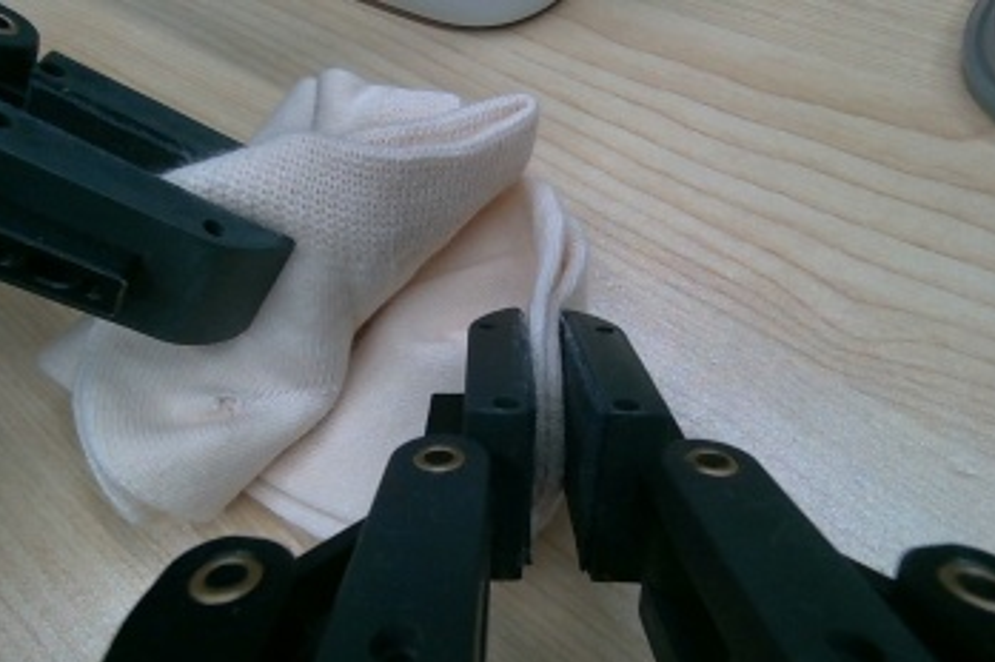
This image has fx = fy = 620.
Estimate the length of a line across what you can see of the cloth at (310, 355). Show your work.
Actual size ~ 7.5 cm
Edges: (297, 524), (332, 72)
Apparent size = sqrt((332 - 297)**2 + (524 - 72)**2) = 453 px
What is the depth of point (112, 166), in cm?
7.6
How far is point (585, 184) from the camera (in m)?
0.146
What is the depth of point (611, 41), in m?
0.171
